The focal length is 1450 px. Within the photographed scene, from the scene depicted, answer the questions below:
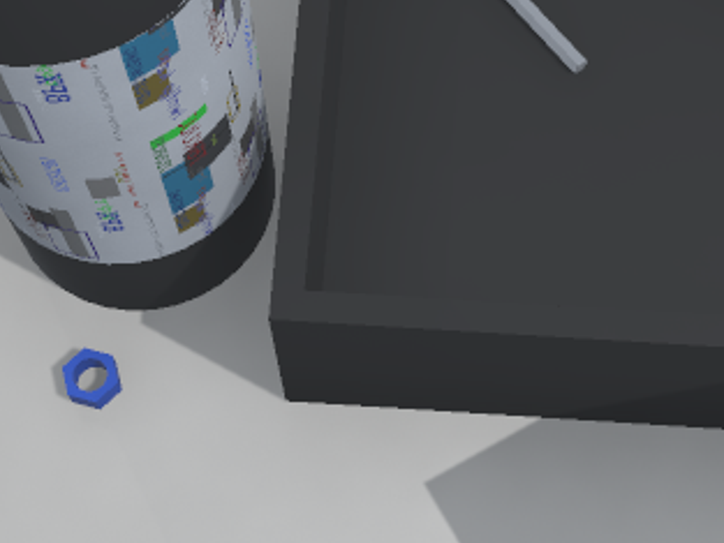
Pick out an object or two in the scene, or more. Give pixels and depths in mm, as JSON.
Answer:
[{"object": "nut", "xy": [79, 368], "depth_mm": 455}]

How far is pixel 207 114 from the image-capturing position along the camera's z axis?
14.82 inches

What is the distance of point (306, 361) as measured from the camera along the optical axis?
416 mm

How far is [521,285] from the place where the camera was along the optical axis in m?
0.465

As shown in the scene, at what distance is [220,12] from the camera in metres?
0.351

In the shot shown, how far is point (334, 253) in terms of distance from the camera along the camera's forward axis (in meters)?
0.470

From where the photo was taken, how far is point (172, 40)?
1.103 ft

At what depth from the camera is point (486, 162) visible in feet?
1.580
